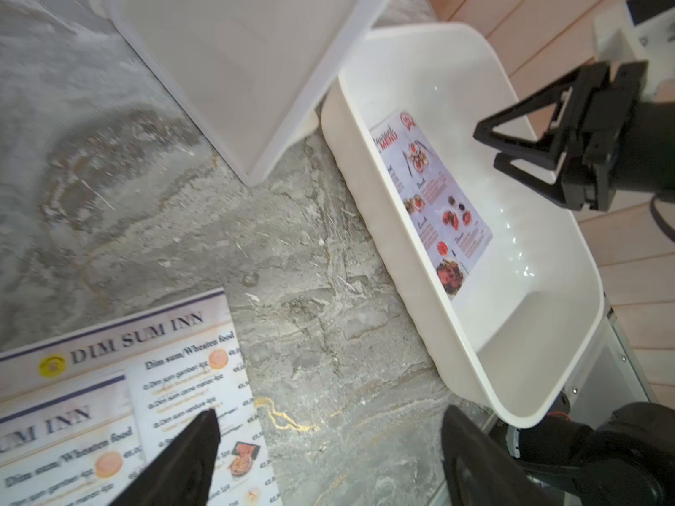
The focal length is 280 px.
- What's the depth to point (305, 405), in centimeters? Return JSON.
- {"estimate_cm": 23.0}
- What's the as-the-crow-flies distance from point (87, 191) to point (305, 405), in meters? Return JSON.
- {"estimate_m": 0.219}
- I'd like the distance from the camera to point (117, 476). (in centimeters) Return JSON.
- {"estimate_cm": 16.9}
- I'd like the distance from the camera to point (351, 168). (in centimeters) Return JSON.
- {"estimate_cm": 26.0}
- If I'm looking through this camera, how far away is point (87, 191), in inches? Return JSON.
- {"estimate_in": 7.6}
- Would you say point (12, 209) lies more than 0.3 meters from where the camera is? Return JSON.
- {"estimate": false}
